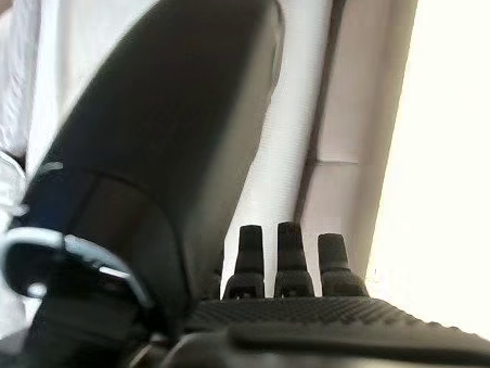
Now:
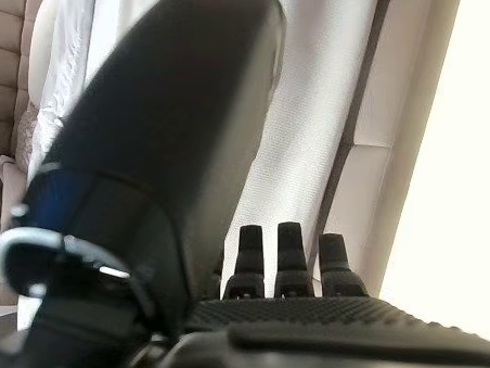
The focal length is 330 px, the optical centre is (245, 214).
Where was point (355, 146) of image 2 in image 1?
[320, 161]
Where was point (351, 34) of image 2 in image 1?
[307, 42]
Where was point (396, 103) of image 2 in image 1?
[361, 114]
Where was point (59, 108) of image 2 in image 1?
[5, 140]
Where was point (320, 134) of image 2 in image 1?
[283, 152]
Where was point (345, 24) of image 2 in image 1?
[299, 32]
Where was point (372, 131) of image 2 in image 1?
[339, 146]
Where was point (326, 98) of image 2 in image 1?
[287, 113]
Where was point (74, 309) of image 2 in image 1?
on the gripper
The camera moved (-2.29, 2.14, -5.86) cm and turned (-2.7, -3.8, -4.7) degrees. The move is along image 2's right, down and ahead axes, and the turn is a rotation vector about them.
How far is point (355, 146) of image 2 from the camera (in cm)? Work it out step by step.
Match in image 1: (320, 161)
Lens distortion: small
With the camera's turn undone = (320, 161) rotated by (2.7, 3.8, 4.7) degrees = (349, 151)
Disparity in x = 349 - 355 = -6 px, too small to triangulate
Depth by eye ≈ 50.9 cm
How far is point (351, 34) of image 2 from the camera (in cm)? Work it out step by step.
Match in image 1: (307, 42)
Lens distortion: small
With the camera's turn undone = (307, 42) rotated by (2.7, 3.8, 4.7) degrees = (347, 26)
Disparity in y = 26 - 34 = -8 px, too small to triangulate
Depth by eye ≈ 47.4 cm
